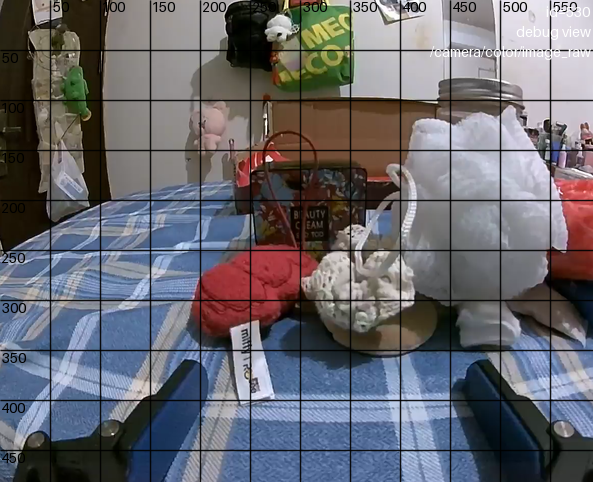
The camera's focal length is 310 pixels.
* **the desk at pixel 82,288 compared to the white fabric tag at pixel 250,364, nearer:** white fabric tag
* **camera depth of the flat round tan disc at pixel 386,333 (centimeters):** 12.0
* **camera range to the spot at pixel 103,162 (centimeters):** 144.6
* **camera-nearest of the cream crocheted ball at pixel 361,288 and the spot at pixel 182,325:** cream crocheted ball at pixel 361,288
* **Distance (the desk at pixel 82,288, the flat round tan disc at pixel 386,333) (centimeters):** 20.6
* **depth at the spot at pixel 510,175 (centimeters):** 9.7
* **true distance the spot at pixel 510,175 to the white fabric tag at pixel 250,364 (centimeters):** 12.4
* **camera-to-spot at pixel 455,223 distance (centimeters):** 10.4
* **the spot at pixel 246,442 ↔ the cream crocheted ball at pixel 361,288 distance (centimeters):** 6.6
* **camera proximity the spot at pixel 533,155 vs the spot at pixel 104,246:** spot at pixel 533,155
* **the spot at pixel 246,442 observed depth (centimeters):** 8.3
